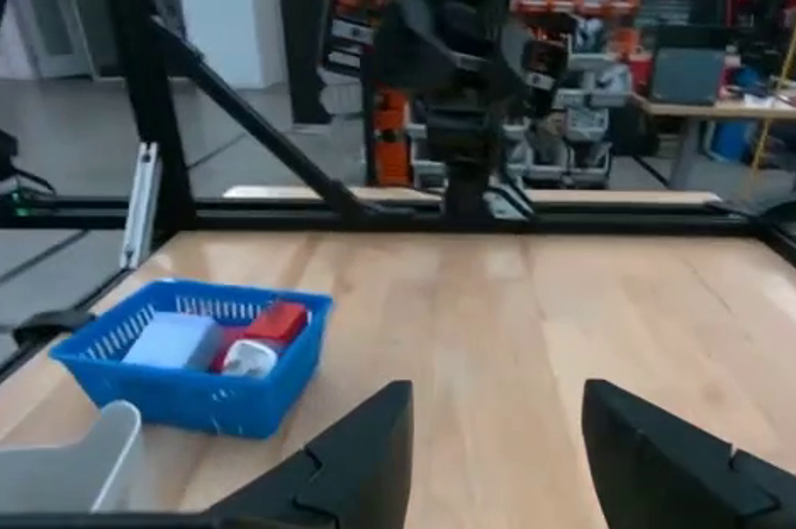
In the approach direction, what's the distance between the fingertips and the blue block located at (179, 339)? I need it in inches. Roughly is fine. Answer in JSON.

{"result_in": 9}

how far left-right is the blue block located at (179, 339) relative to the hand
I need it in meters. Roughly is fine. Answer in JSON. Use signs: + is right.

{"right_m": -0.19}

